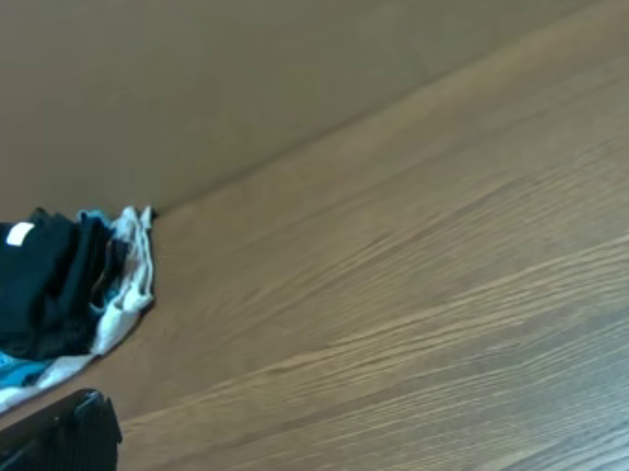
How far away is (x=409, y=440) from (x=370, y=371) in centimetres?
8.6

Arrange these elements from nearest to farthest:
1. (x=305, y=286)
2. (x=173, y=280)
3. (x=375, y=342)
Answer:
(x=375, y=342), (x=305, y=286), (x=173, y=280)

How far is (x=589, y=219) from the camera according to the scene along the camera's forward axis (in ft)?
1.761

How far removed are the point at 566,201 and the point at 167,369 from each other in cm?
51.3

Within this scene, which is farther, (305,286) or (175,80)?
(175,80)

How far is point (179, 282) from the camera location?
2.901 feet

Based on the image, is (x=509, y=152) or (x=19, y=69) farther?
(x=19, y=69)

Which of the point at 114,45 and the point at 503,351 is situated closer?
the point at 503,351

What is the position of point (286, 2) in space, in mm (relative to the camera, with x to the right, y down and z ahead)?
(-33, -295, 757)

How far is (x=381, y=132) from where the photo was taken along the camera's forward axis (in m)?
0.825

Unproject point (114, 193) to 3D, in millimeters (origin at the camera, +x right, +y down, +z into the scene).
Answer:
(-319, -69, 1023)

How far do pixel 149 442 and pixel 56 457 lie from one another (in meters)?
0.676

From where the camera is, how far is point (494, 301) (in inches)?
21.53

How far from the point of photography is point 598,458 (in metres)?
0.414

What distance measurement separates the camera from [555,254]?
53.6 centimetres

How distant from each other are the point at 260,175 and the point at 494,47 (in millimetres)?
396

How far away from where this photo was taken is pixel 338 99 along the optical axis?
2.823 ft

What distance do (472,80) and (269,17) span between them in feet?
0.908

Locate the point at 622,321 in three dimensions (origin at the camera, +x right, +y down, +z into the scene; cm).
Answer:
(24.9, 7.0, 46.1)

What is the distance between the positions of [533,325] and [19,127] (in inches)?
30.87

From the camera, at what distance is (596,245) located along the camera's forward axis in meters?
0.516

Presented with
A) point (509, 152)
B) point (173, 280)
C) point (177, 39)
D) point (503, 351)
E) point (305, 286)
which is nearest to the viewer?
point (503, 351)

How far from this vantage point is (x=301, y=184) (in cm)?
86.0
